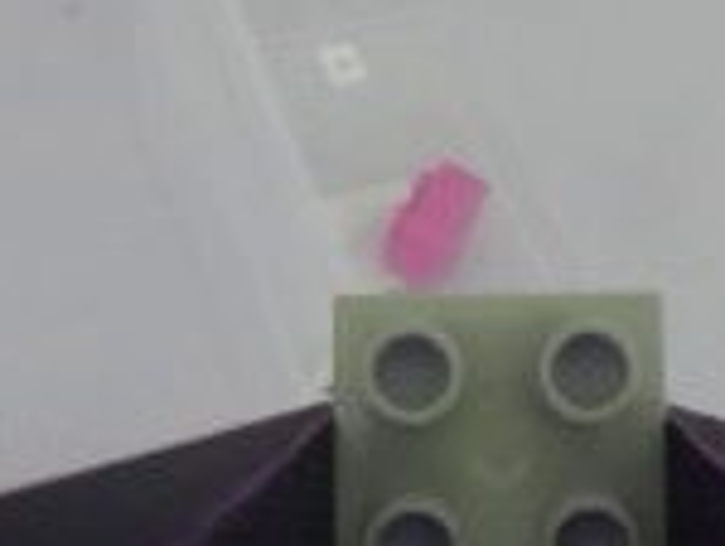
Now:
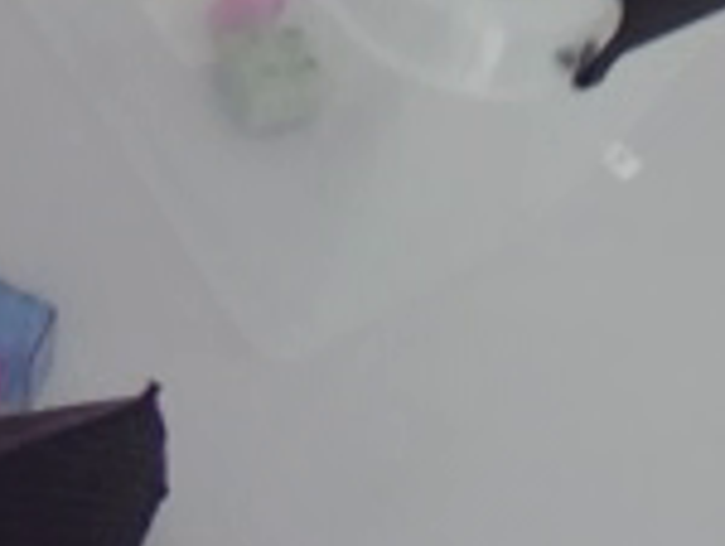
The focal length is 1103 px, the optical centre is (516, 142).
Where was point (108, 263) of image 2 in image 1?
hidden
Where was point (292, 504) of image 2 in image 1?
out of view
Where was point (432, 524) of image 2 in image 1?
out of view
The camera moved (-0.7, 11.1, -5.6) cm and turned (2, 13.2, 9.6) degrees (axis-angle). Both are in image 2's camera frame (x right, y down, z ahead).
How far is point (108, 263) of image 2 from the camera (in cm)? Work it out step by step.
In image 1: hidden, so can't triangulate
Depth by eye ≈ 33.7 cm
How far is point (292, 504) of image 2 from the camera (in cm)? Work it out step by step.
In image 1: out of view, so can't triangulate
Depth by eye ≈ 31.0 cm
